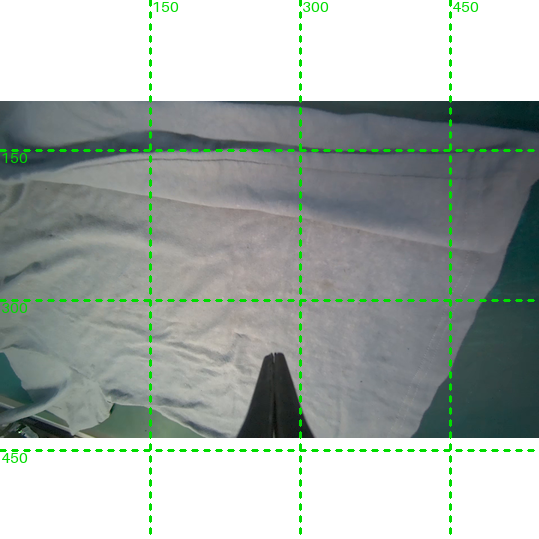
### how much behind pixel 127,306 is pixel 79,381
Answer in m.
0.070 metres

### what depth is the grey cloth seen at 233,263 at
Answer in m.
0.181 metres

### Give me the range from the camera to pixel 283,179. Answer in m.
0.151 metres

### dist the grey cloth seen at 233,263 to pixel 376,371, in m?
0.169 metres

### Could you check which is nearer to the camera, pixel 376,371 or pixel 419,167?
Pixel 419,167

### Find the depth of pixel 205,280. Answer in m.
0.193 metres

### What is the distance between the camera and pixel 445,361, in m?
0.167 metres

